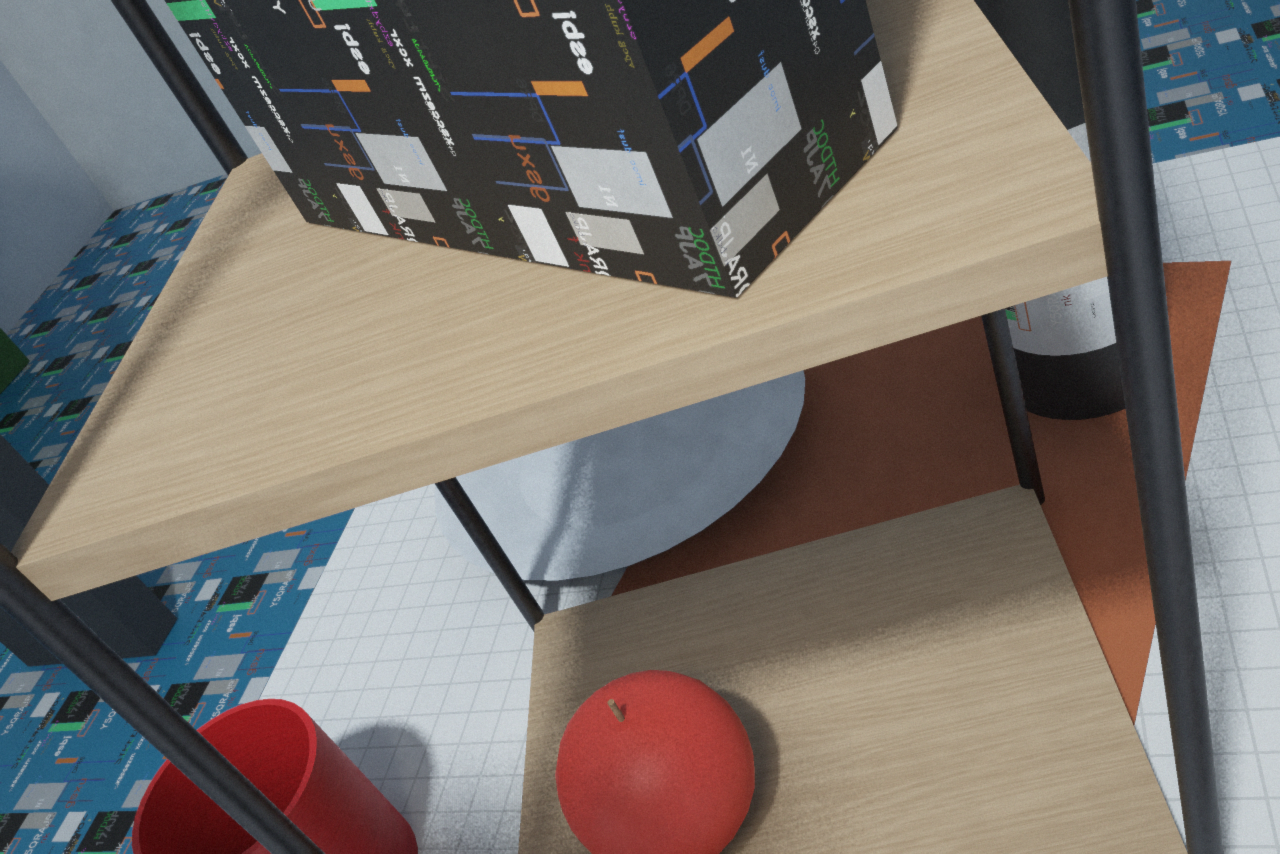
spatial distance pixel (1217,736) to pixel (314,524) (inches) = 67.2
far object pixel (163,577) vs pixel (761,773) = pixel (163,577)
pixel (151,67) depth (from camera) (inches) = 130.3
range to pixel (1090,500) (inches) = 19.4
depth to pixel (1217,736) (inches) = 15.7
d_depth(pixel (314,524), pixel (755,458)) (inches) = 53.4
